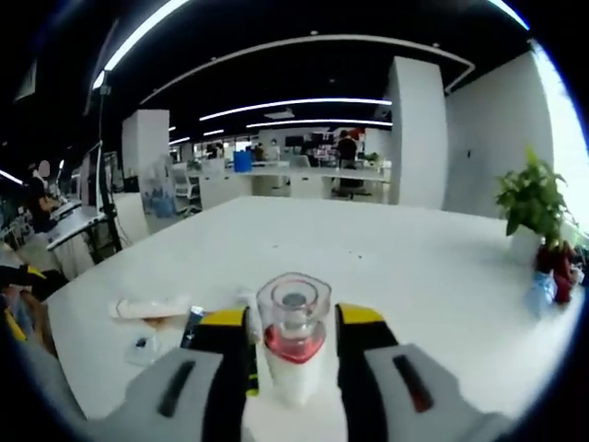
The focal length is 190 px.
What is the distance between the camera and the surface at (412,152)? 2.00 m.
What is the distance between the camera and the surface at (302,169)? 2.91 m.
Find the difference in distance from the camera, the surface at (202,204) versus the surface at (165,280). 2.56 m.
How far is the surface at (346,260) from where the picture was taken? 0.44 m.
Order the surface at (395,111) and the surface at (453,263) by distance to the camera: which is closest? The surface at (453,263).
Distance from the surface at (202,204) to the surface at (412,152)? 3.21 m.
